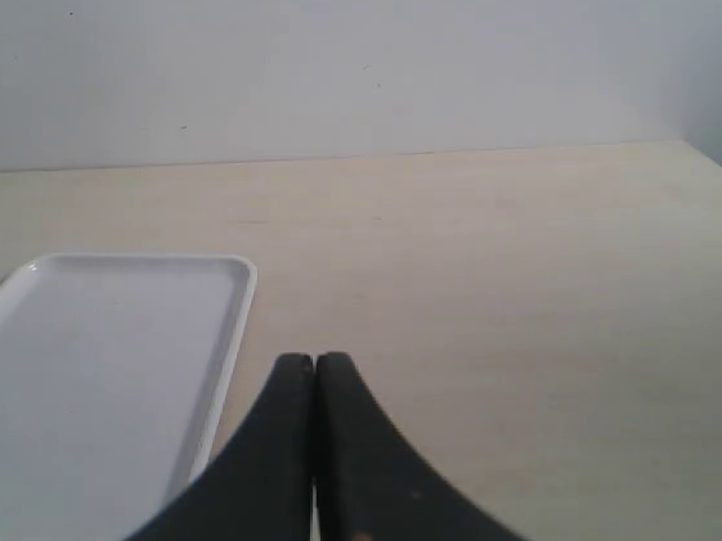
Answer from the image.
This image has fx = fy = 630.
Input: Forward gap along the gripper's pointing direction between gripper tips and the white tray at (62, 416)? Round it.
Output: 22cm
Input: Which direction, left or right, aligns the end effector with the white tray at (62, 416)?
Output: left
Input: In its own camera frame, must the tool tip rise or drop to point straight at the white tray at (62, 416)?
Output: down
